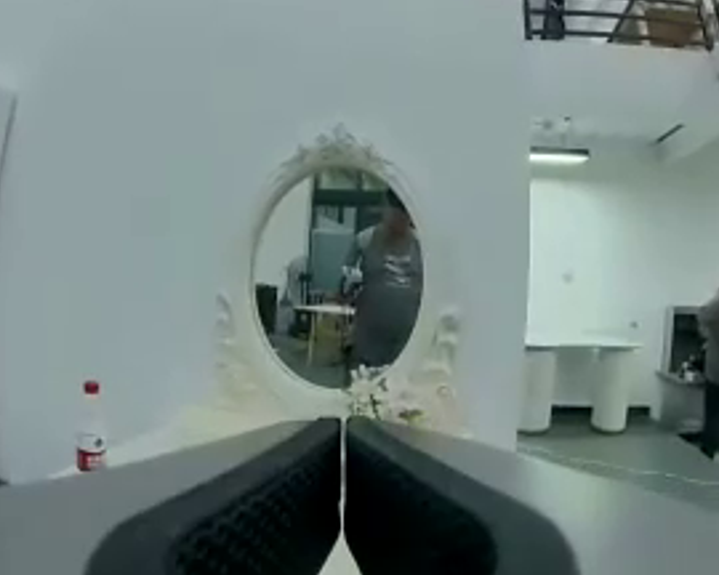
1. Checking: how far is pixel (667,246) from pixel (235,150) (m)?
3.64
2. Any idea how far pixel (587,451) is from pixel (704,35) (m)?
3.05
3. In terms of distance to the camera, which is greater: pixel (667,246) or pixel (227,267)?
pixel (667,246)
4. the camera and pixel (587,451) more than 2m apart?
Yes.
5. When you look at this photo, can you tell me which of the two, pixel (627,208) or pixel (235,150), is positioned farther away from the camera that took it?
pixel (627,208)
